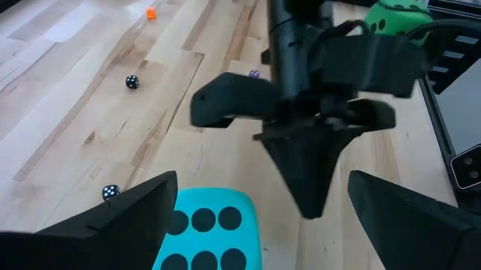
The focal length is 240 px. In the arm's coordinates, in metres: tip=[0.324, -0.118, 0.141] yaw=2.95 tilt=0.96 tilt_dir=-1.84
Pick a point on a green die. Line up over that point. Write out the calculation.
Green die: pixel (391, 22)
Where the gripper would land: (236, 246)
Offset right in the picture ≈ 0.241 m
Offset up in the picture ≈ 0.329 m
Picture right, in the arm's axes = (cos(yaw), sin(yaw)) = (cos(2.95), sin(2.95)) = (-0.982, 0.190)
Picture up, in the arm's axes = (-sin(yaw), cos(yaw)) = (-0.190, -0.982)
Move = offset right × picture right + offset up × picture up = 0.241 × (-0.982, 0.190) + 0.329 × (-0.190, -0.982) = (-0.299, -0.277) m
Goal = tip + move = (0.324, -0.118) + (-0.299, -0.277) = (0.025, -0.395) m
Length of the move = √((-0.299)² + (-0.277)²) = 0.408 m
Lined up already (within 0.02 m)? 0.408 ≥ 0.02, so no
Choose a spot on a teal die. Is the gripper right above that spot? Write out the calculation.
Teal die: pixel (213, 240)
Where the gripper would land: (236, 246)
Offset right in the picture ≈ -0.023 m
Offset up in the picture ≈ 0.005 m
Picture right, in the arm's axes = (cos(yaw), sin(yaw)) = (cos(2.95), sin(2.95)) = (-0.982, 0.190)
Picture up, in the arm's axes = (-sin(yaw), cos(yaw)) = (-0.190, -0.982)
Move = offset right × picture right + offset up × picture up = -0.023 × (-0.982, 0.190) + 0.005 × (-0.190, -0.982) = (0.022, -0.009) m
Goal = tip + move = (0.324, -0.118) + (0.022, -0.009) = (0.346, -0.127) m
Length of the move = √(0.022² + (-0.009)²) = 0.024 m
Lined up (within 0.02 m)? 0.024 ≥ 0.02, so no
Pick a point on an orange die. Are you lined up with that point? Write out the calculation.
Orange die: pixel (151, 18)
Where the gripper would land: (236, 246)
Offset right in the picture ≈ -0.164 m
Offset up in the picture ≈ 0.387 m
Picture right, in the arm's axes = (cos(yaw), sin(yaw)) = (cos(2.95), sin(2.95)) = (-0.982, 0.190)
Picture up, in the arm's axes = (-sin(yaw), cos(yaw)) = (-0.190, -0.982)
Move = offset right × picture right + offset up × picture up = -0.164 × (-0.982, 0.190) + 0.387 × (-0.190, -0.982) = (0.088, -0.411) m
Goal = tip + move = (0.324, -0.118) + (0.088, -0.411) = (0.412, -0.529) m
Length of the move = √(0.088² + (-0.411)²) = 0.420 m
Lined up (within 0.02 m)? 0.420 ≥ 0.02, so no
